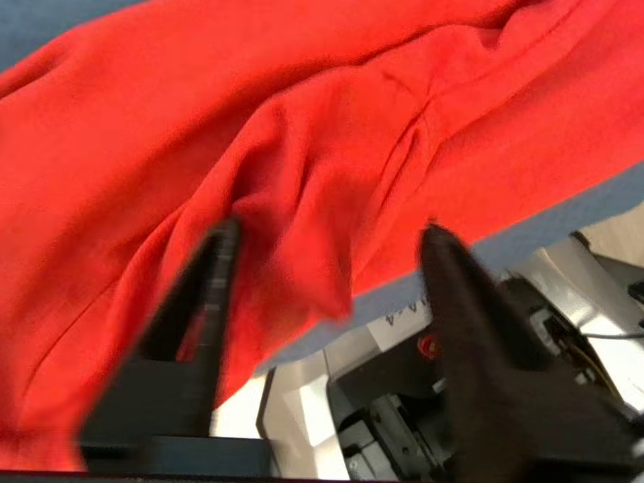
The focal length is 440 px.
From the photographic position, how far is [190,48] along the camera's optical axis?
0.424ft

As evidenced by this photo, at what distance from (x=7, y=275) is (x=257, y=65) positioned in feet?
0.32

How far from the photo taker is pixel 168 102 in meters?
0.13

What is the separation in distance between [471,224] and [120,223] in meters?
0.13

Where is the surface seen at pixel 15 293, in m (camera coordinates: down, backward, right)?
(0.016, -0.126, -0.093)

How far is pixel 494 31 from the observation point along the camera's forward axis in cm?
16.3

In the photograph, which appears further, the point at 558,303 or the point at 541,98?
the point at 558,303

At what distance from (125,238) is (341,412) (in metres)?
0.42

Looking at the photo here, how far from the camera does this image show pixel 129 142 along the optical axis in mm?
125

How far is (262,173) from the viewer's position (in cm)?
13.0

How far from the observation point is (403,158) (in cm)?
13.9

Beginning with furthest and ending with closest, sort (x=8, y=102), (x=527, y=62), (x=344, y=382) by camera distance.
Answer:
(x=344, y=382), (x=527, y=62), (x=8, y=102)

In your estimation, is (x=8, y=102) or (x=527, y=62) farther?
(x=527, y=62)

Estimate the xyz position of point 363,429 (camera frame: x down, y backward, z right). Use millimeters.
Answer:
(216, -501, 46)

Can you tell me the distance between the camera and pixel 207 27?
0.14 meters

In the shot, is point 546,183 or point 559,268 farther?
point 559,268

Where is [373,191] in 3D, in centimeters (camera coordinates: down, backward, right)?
(-1.5, -13.6, 1.5)

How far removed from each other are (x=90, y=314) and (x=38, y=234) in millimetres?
29

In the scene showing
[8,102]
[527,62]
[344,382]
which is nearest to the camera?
[8,102]

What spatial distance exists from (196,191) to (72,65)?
5.1 centimetres

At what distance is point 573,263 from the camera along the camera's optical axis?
0.52 m

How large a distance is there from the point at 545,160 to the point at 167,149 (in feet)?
0.46

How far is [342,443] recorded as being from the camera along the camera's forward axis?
498mm
